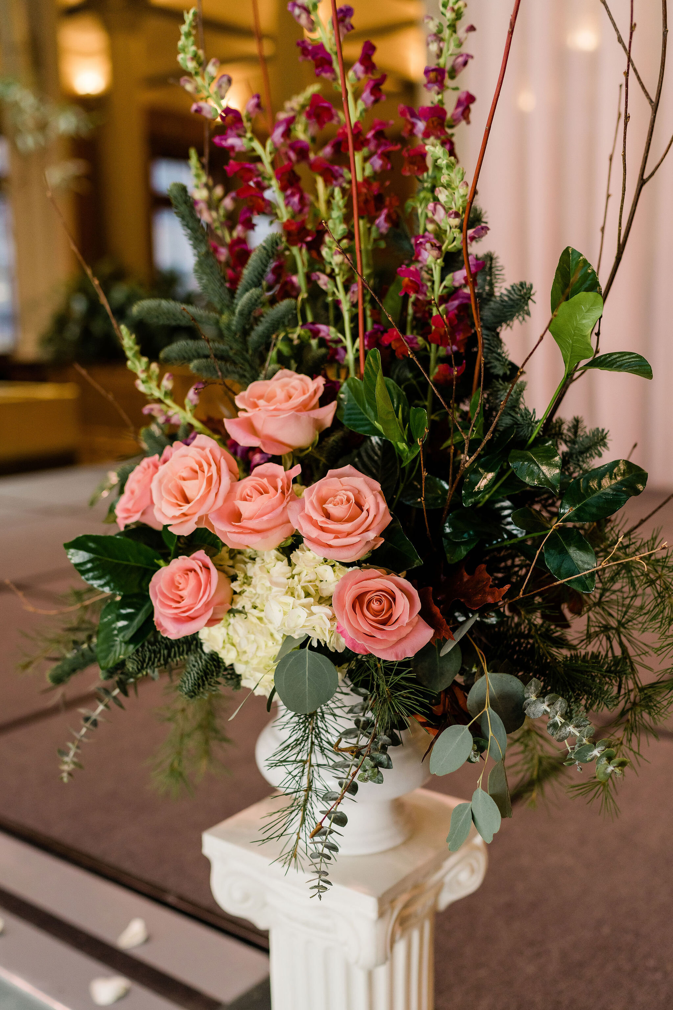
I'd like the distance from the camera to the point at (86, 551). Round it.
1.3 meters
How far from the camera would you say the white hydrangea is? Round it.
1.2 meters
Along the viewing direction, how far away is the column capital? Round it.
1.4 meters
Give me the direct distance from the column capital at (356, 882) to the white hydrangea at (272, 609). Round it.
0.3 meters
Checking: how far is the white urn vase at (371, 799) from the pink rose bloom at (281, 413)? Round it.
0.4 meters
